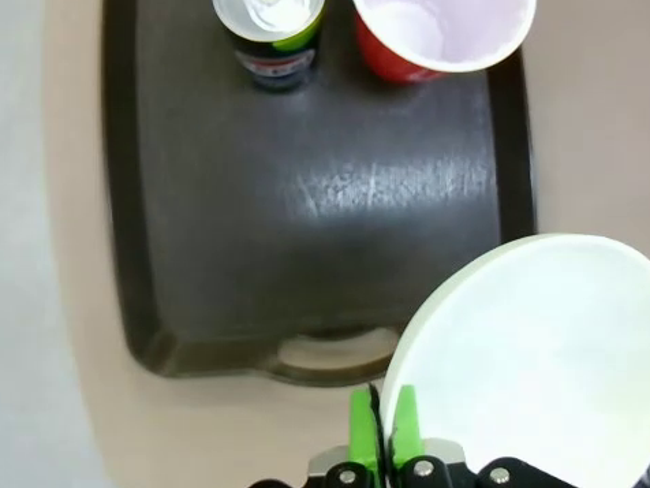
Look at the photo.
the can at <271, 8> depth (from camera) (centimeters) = 20.1
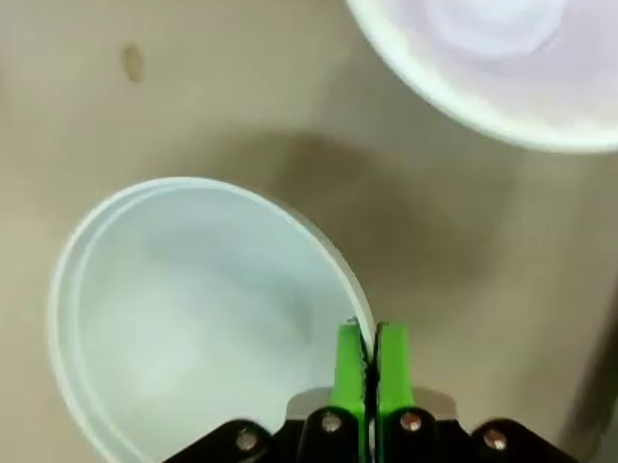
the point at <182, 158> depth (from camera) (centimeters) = 23.1
